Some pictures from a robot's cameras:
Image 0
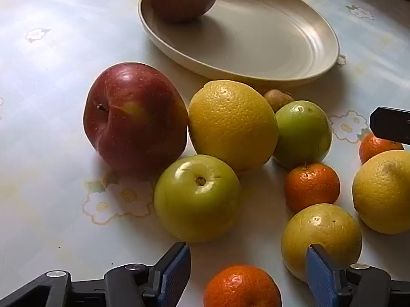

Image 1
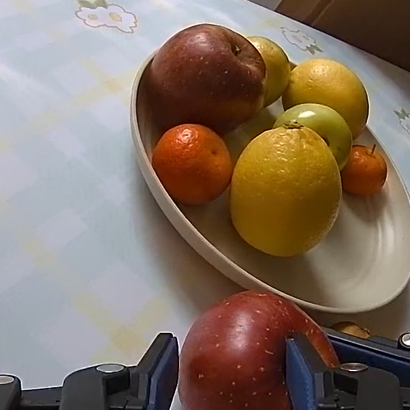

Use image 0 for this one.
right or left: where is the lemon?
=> Right.
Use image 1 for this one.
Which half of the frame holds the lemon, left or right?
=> Right.
